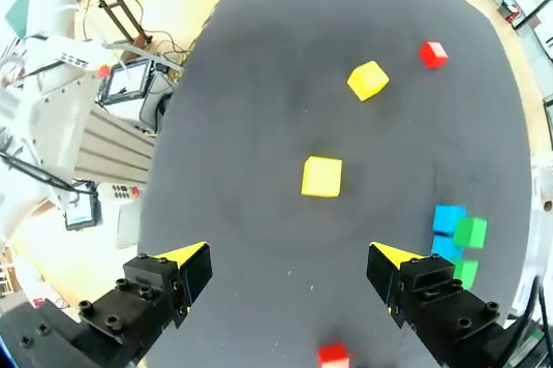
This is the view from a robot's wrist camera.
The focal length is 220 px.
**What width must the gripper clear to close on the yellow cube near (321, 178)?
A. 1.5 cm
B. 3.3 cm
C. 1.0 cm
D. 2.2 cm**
B. 3.3 cm

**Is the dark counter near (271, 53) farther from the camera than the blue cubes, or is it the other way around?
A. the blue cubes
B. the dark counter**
B. the dark counter

